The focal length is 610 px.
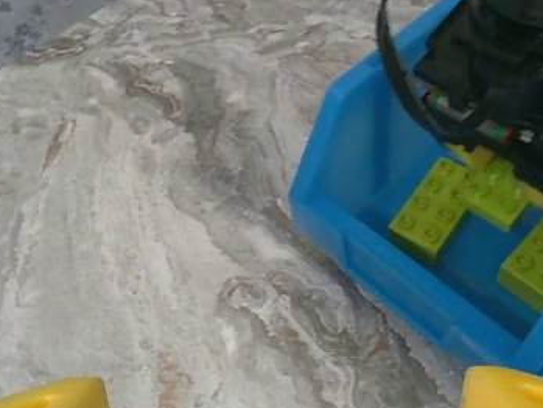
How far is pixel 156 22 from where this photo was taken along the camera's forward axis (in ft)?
1.73

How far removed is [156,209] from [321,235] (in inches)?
5.05

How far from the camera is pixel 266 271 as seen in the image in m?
0.37

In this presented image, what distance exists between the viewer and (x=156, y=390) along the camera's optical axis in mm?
340

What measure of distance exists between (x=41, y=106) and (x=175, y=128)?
11.7cm

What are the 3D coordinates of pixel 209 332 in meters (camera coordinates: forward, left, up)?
(0.356, 0.036, -0.074)

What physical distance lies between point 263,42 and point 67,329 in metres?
0.27

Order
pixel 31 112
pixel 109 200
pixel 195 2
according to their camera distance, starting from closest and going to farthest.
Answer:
pixel 109 200 < pixel 31 112 < pixel 195 2

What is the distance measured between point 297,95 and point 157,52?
0.13m

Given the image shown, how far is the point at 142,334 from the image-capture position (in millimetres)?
360

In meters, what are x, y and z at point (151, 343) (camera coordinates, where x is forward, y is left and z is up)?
(0.355, 0.069, -0.080)

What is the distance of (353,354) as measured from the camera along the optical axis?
0.34 metres

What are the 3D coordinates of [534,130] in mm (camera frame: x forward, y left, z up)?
(249, -109, 31)

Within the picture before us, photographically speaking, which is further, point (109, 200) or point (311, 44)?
point (311, 44)

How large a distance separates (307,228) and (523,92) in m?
0.15

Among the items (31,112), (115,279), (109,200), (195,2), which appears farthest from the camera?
(195,2)

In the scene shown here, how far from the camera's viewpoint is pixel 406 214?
0.35m

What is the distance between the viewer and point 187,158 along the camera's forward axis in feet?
1.42

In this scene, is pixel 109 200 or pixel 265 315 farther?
pixel 109 200

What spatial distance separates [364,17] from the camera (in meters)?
0.50

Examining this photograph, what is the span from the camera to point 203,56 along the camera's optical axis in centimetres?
49.4

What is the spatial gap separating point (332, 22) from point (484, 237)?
0.23 m

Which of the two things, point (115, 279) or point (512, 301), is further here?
point (115, 279)
